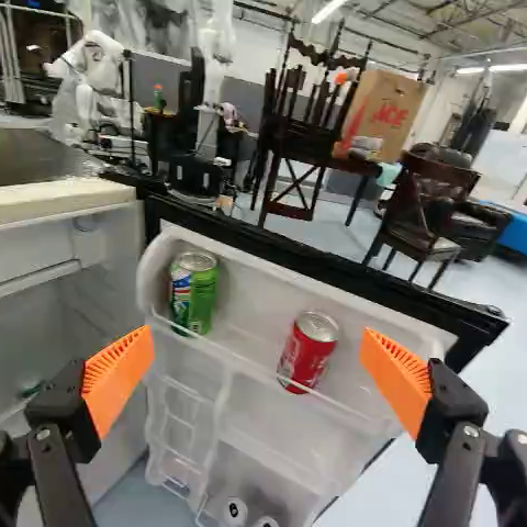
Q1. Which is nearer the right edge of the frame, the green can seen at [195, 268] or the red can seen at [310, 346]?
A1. The red can.

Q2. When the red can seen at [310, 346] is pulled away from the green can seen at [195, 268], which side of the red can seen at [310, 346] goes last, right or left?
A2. Left.

